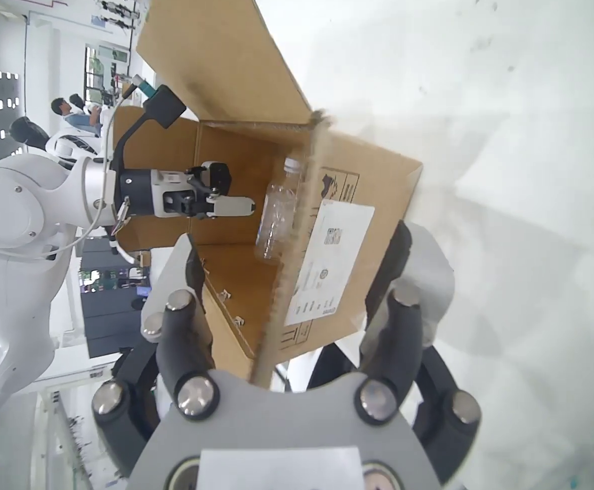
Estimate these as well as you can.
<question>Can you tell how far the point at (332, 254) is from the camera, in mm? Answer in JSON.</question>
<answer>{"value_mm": 214}</answer>
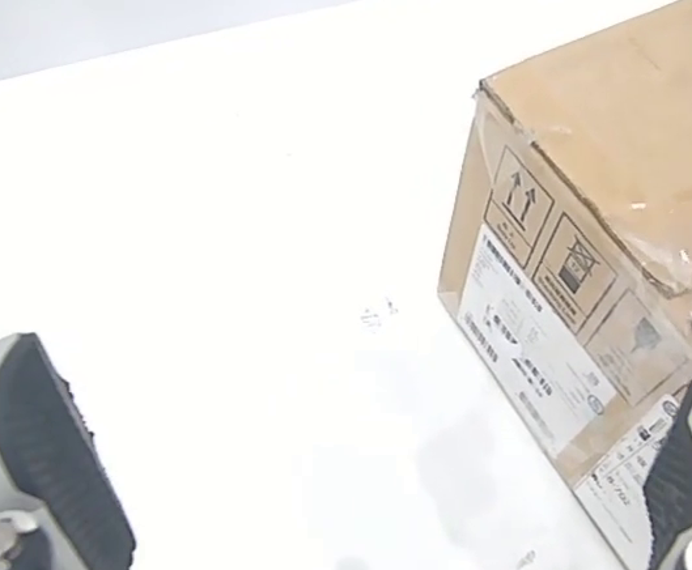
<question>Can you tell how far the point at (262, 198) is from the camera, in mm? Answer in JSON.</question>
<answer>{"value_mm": 438}</answer>
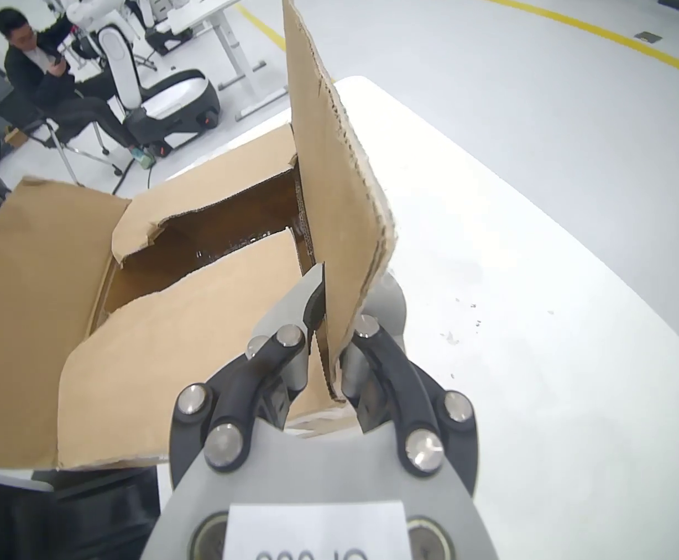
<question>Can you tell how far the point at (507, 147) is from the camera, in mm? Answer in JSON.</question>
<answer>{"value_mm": 1156}</answer>
